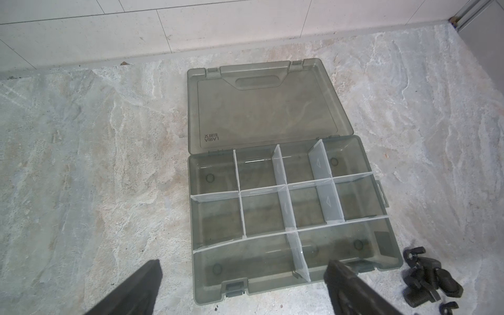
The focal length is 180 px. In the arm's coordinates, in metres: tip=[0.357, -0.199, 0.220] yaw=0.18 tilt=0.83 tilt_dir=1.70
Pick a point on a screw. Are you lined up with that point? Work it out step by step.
Screw: at (450, 287)
Going straight down, the gripper lands at: (237, 245)
Offset right in the picture ≈ 0.329 m
Offset up in the picture ≈ -0.054 m
Picture right, in the arm's axes = (cos(yaw), sin(yaw)) = (cos(0.18), sin(0.18)) = (0.984, 0.179)
Picture up, in the arm's axes = (-sin(yaw), cos(yaw)) = (-0.179, 0.984)
Move = offset right · picture right + offset up · picture up = 0.329 · (0.984, 0.179) + (-0.054) · (-0.179, 0.984) = (0.333, 0.006) m
Target = tip + move = (0.357, -0.199) + (0.333, 0.006) = (0.690, -0.193) m
Distance to move = √(0.333² + 0.006²) = 0.333 m
Lined up (within 0.02 m)? 0.333 ≥ 0.02, so no
